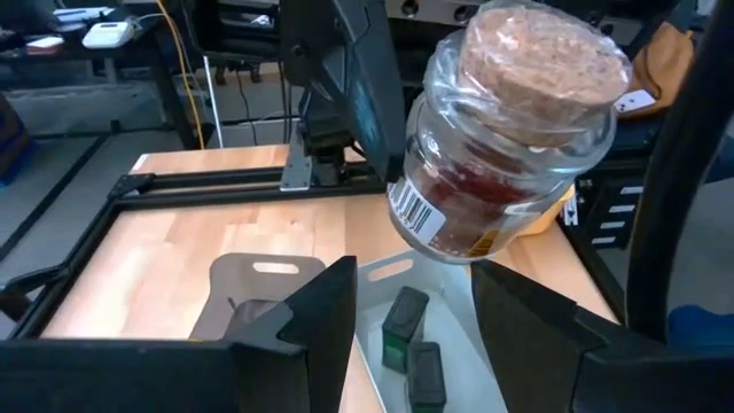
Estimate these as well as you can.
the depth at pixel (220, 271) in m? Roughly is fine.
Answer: 0.44 m
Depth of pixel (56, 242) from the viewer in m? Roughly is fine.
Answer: 1.83 m
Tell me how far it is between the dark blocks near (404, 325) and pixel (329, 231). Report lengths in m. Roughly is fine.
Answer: 0.25 m
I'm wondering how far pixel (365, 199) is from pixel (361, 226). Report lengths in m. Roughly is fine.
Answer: 0.07 m
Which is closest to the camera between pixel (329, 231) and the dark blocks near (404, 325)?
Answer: The dark blocks near (404, 325)
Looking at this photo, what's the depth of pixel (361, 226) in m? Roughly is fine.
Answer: 0.58 m
